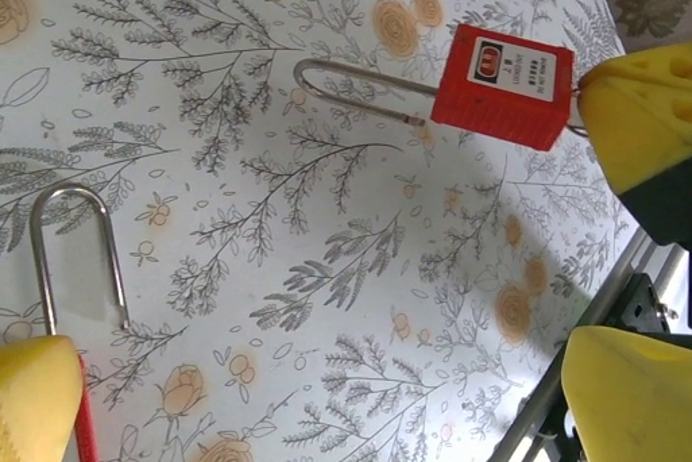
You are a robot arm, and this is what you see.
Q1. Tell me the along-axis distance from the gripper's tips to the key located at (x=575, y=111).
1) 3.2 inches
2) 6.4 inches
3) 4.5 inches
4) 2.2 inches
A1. 3)

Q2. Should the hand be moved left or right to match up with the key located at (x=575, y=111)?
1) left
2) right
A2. 2)

